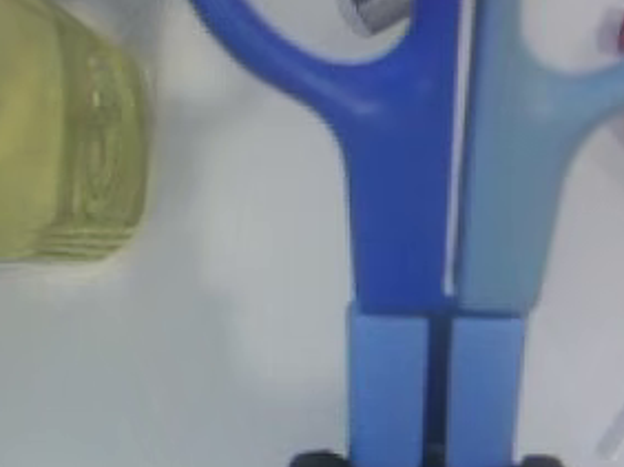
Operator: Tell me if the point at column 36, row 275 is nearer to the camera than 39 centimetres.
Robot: yes
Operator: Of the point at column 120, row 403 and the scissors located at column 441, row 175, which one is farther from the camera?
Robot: the point at column 120, row 403
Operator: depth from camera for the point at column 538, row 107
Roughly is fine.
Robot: 10 centimetres
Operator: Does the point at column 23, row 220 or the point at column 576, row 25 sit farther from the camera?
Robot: the point at column 576, row 25
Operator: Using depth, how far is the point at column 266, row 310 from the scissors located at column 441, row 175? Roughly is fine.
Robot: 17 centimetres
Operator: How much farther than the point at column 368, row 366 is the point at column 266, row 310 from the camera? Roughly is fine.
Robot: 16 centimetres
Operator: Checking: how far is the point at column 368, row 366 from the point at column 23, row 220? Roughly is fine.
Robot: 12 centimetres
